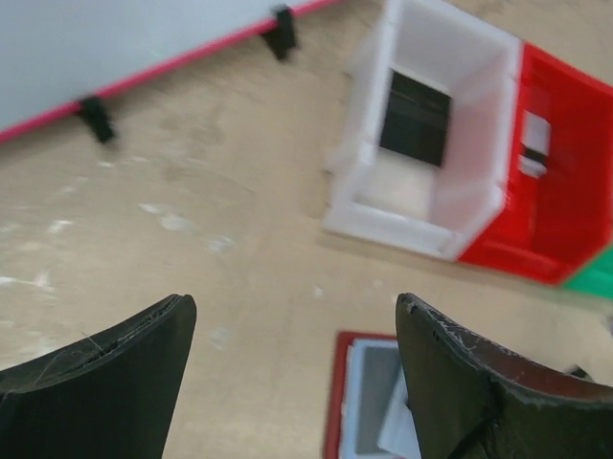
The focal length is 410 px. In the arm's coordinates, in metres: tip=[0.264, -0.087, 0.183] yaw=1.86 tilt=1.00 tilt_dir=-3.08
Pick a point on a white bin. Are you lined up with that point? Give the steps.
White bin: pixel (417, 206)
Spot straight below the gripper: (226, 295)
Offset right in the image ≈ 0.165 m
Offset up in the image ≈ 0.080 m
Image right, in the arm's axes = (cos(yaw), sin(yaw)) = (cos(1.86), sin(1.86)) = (-0.285, 0.958)
Image up, in the arm's axes = (-sin(yaw), cos(yaw)) = (-0.958, -0.285)
Move = offset right × image right + offset up × image up = 0.165 × (-0.285, 0.958) + 0.080 × (-0.958, -0.285) = (-0.124, 0.135) m
New position = tip + move = (0.264, -0.087) + (-0.124, 0.135) = (0.140, 0.048) m
Length of the move = √((-0.124)² + 0.135²) = 0.183 m
Lined up (within 0.02 m)? 0.183 ≥ 0.02, so no
